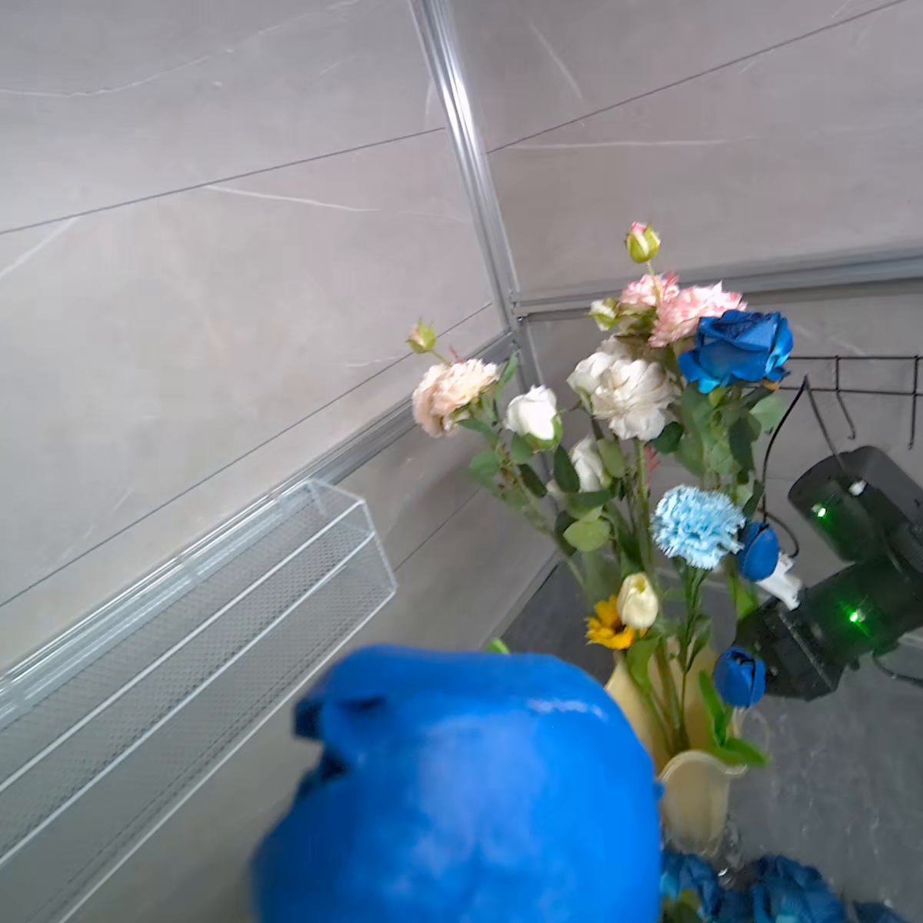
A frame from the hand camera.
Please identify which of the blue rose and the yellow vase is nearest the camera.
The blue rose, I think.
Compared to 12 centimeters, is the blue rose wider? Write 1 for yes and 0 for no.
0
